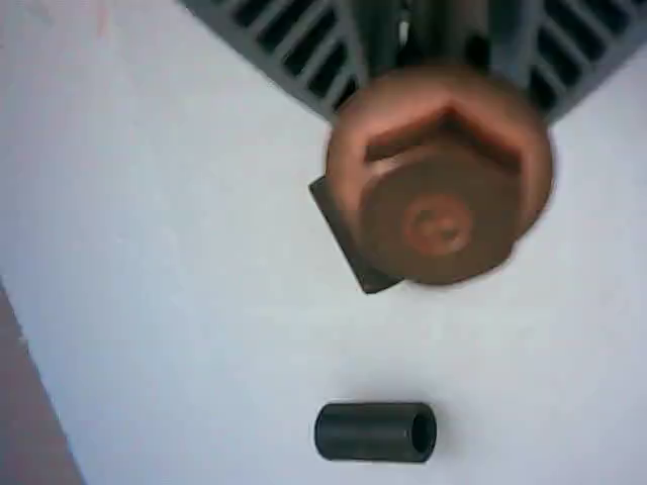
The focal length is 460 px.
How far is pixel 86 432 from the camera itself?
0.192 meters

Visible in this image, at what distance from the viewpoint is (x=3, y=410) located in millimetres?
183

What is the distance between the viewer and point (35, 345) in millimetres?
198

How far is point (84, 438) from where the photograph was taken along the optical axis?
19.1 centimetres

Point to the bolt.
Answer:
[439,181]
